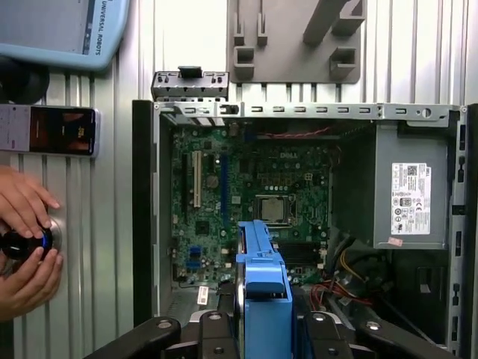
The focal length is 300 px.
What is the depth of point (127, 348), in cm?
9.2
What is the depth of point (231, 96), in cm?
47.4
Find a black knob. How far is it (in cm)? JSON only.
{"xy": [17, 247], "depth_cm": 43.6}
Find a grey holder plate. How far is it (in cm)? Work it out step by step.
Location: (304, 40)
Edges: (228, 41), (360, 41)
Apparent size = 360 - 228 = 132 px
Physical size ≈ 20.9 cm
Depth = focal length · physical size / apparent size = 300 · 20.9 / 132 = 47.5 cm
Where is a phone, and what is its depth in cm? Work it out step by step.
Location: (67, 131)
Edges: (48, 153), (50, 106)
Apparent size = √((50 - 48)² + (153 - 106)²) = 47 px
Physical size ≈ 7.5 cm
Depth = focal length · physical size / apparent size = 300 · 7.5 / 47 = 47.9 cm
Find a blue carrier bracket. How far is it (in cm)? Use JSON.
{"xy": [267, 298], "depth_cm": 13.6}
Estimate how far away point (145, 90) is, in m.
0.474
